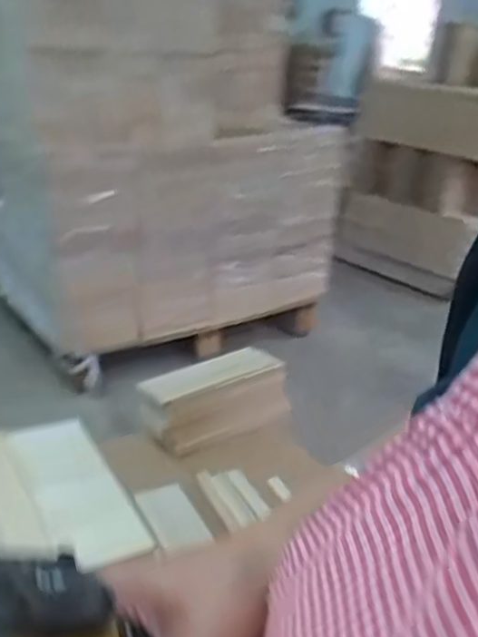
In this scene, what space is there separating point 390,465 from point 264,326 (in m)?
2.318

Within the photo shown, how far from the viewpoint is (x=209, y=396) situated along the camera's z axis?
1116 millimetres

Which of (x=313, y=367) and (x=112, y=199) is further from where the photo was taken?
(x=313, y=367)

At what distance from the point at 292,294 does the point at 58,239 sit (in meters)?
1.001

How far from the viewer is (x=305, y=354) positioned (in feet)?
7.805

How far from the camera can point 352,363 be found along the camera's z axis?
7.620ft

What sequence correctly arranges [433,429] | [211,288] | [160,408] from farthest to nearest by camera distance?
1. [211,288]
2. [160,408]
3. [433,429]

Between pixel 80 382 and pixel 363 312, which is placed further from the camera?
pixel 363 312

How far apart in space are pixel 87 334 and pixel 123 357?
0.171 m

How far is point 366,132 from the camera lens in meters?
2.753

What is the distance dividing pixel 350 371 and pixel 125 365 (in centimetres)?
80.7

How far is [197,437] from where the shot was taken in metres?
1.120

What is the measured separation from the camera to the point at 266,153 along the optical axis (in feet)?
7.542

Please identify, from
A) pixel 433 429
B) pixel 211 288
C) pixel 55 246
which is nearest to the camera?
pixel 433 429

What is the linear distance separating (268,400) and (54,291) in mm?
1091

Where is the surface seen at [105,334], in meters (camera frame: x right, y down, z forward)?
(-0.442, 0.054, 2.074)

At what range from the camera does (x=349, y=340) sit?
95.09 inches

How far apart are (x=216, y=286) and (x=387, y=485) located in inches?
84.65

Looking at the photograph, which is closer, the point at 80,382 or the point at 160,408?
the point at 160,408

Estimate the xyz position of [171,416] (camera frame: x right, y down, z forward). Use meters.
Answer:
(-0.115, 0.169, 1.063)

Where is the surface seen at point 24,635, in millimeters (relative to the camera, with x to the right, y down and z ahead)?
(-75, 111, 206)

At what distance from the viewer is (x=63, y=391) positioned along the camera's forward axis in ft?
6.441

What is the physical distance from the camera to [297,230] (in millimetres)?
2460
